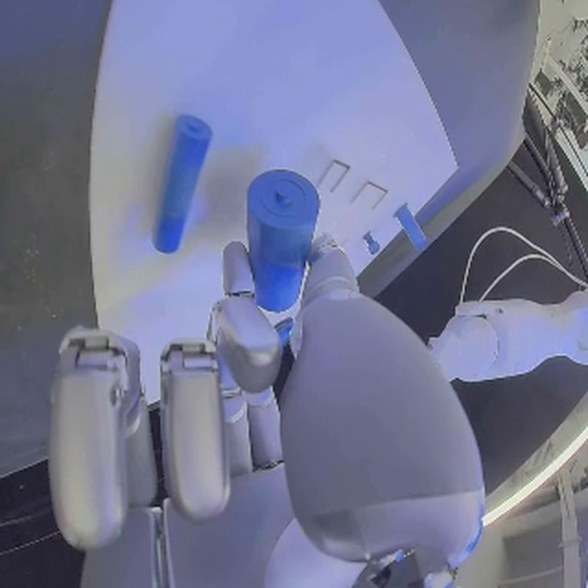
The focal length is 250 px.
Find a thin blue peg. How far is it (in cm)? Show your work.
Position in the image: (183, 181)
Edge pixels: (163, 251), (196, 118)
Size in the image = √((196 − 163)² + (251 − 118)²) = 137 px
Actual size ≈ 4.8 cm
Distance = focal length × actual size / size in the image = 250 × 4.8 / 137 = 8.8 cm
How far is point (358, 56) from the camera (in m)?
0.091
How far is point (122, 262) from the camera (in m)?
0.110
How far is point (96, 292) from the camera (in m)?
0.111
